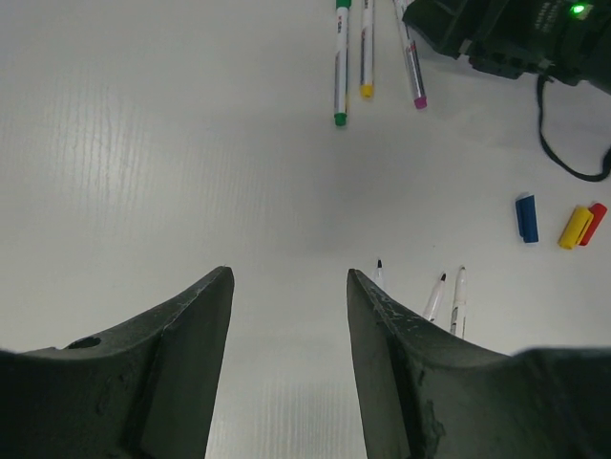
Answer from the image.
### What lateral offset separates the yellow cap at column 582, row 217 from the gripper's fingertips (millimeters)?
Right: 247 millimeters.

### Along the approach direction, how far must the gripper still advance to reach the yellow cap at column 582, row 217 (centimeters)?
Approx. 14.6 centimeters.

